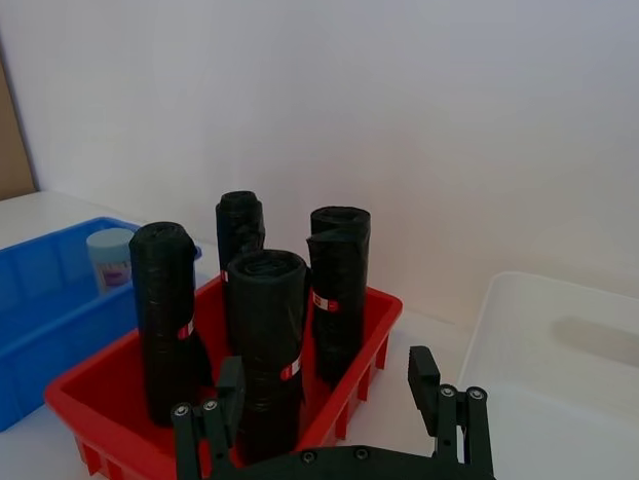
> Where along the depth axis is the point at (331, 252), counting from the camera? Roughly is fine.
Roughly 0.31 m
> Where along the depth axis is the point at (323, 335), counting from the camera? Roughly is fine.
Roughly 0.35 m
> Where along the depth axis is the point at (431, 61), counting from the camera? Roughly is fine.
Roughly 0.38 m
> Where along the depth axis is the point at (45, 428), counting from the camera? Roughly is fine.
Roughly 0.31 m
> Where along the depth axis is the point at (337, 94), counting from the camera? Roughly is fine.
Roughly 0.44 m
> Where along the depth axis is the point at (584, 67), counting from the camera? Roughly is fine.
Roughly 0.32 m
